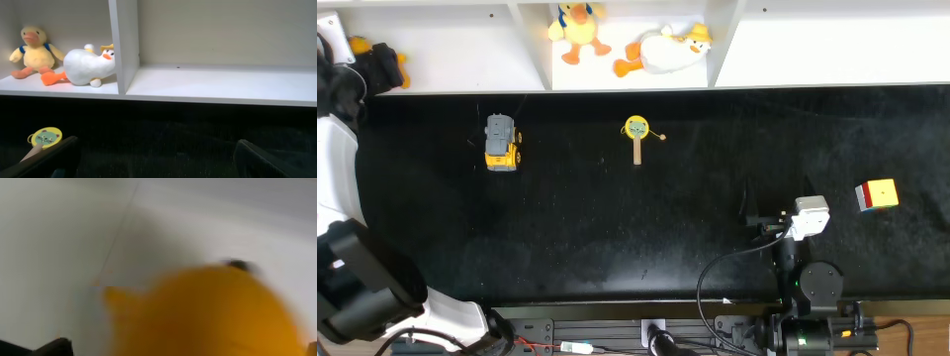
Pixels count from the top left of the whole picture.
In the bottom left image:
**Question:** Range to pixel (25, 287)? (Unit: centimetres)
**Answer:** 19.6 centimetres.

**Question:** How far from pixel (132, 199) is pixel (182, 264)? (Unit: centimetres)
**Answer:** 7.1 centimetres.

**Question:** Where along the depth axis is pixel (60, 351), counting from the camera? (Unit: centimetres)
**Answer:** 9.1 centimetres.

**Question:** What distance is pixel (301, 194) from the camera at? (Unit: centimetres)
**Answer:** 21.3 centimetres.

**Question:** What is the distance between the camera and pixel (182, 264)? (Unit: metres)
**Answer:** 0.197 metres.

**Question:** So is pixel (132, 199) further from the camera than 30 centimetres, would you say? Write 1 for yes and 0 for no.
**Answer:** 0

